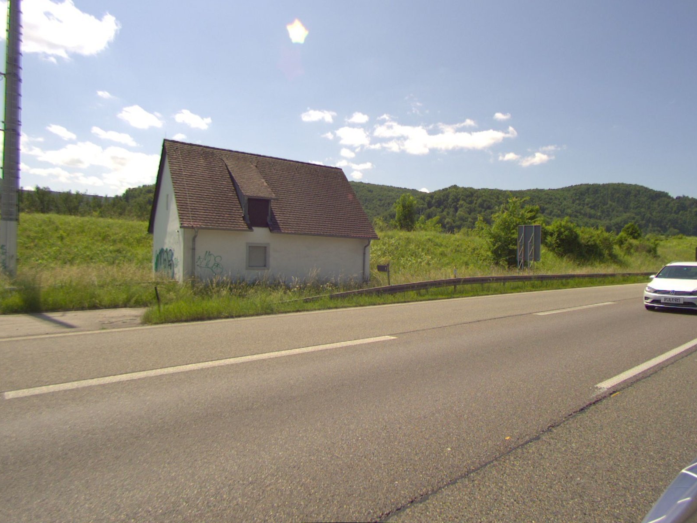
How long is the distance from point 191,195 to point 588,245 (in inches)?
1449

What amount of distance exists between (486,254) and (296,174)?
16038 millimetres

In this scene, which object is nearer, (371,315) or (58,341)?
(58,341)

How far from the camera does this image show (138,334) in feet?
28.6

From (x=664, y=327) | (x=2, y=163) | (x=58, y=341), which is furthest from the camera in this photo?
(x=2, y=163)

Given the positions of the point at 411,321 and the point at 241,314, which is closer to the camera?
the point at 411,321

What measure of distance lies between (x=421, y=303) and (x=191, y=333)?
834 centimetres

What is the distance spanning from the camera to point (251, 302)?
12332 mm

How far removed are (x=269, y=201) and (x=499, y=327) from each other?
13752 millimetres

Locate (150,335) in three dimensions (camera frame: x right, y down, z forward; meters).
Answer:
(-3.89, 1.40, 8.52)

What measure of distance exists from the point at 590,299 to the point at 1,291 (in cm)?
2017

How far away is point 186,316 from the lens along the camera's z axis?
10876 mm

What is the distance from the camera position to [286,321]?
414 inches

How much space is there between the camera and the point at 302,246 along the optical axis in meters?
21.7

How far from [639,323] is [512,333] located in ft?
12.7

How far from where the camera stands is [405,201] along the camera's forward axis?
43440 mm

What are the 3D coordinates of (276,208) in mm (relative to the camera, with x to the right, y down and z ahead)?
(-3563, -2530, 21366)

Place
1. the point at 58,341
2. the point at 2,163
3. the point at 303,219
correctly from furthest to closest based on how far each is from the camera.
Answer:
the point at 303,219 > the point at 2,163 > the point at 58,341

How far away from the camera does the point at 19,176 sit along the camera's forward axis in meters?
16.7

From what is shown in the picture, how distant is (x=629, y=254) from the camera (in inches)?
1851

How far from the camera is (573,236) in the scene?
39317 millimetres

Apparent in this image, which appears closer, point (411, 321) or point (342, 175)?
point (411, 321)

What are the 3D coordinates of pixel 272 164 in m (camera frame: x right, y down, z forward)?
(-4.16, -5.09, 23.63)
